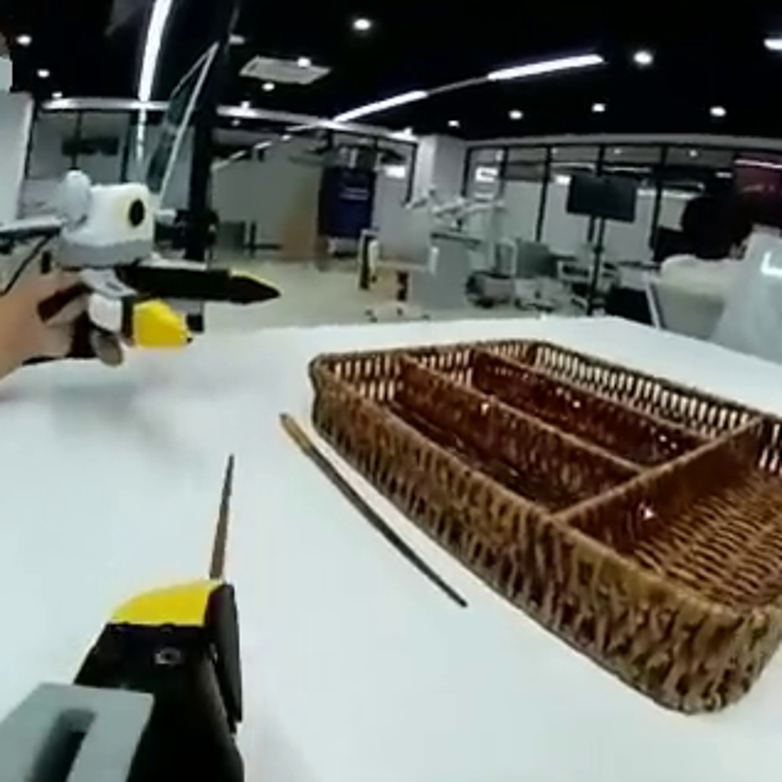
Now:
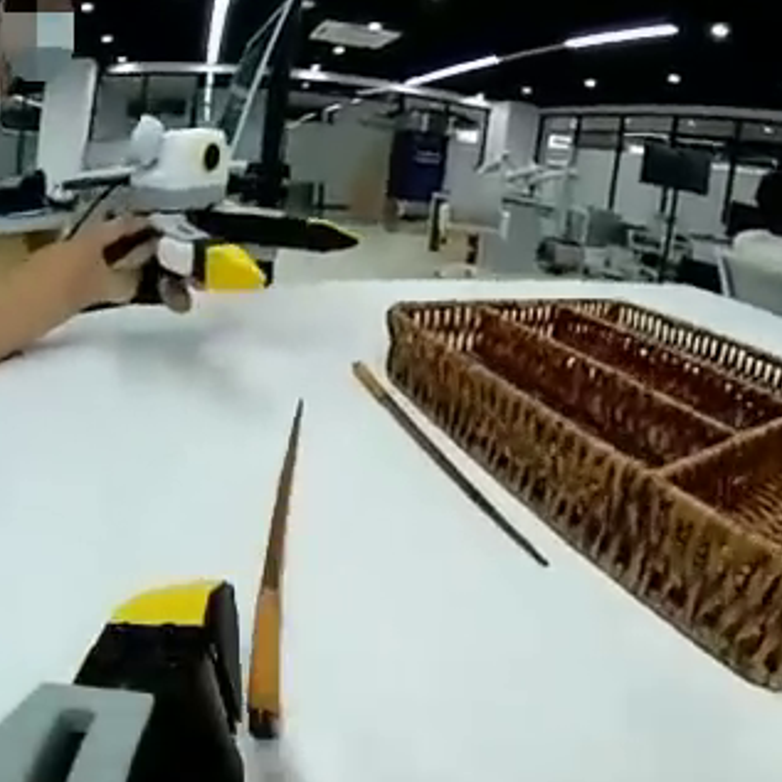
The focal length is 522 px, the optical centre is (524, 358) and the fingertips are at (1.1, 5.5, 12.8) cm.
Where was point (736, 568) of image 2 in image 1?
[636, 605]
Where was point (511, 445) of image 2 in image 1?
[428, 491]
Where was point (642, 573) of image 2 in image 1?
[555, 609]
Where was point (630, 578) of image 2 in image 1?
[544, 614]
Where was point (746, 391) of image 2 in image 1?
[659, 425]
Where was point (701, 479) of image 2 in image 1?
[606, 518]
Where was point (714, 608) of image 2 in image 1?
[623, 639]
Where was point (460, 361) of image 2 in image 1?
[376, 414]
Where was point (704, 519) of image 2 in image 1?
[601, 560]
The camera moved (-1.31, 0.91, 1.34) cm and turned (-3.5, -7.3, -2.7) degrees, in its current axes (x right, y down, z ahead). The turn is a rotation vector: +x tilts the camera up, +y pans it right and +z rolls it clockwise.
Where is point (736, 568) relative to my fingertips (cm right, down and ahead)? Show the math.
Same point in image 1: (636, 605)
Lens distortion: too large to triangulate
Estimated depth ≈ 15.5 cm
Right of the camera ≈ 7.1 cm
Down from the camera ≈ 7.1 cm
From the fingertips = (right, down, depth) − fingertips = (7.1, 7.1, 15.5) − (1.1, 5.5, 12.8) = (6.0, 1.6, 2.7) cm
Between the fingers? no
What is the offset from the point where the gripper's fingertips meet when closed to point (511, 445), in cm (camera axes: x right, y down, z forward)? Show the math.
Same point in image 1: (428, 491)
Lens distortion: too large to triangulate
Estimated depth ≈ 25.6 cm
Right of the camera = (x − centre x) × depth ÷ focal length = (511 − 524) × 25.6 ÷ 522 = -0.6 cm
Down from the camera = (y − centre y) × depth ÷ focal length = (445 − 358) × 25.6 ÷ 522 = 4.3 cm
From the fingertips = (right, down, depth) − fingertips = (-0.6, 4.3, 25.6) − (1.1, 5.5, 12.8) = (-1.7, -1.2, 12.8) cm
Between the fingers? no
